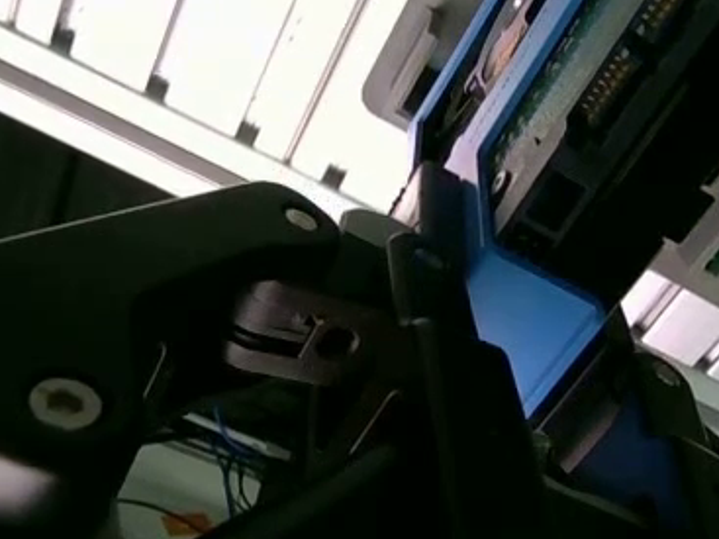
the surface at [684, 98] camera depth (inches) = 4.2
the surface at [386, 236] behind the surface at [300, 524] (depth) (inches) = 2.1
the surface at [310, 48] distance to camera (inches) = 12.3
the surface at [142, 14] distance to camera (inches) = 12.4
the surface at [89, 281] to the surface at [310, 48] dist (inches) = 9.6
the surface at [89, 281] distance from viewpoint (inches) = 3.3
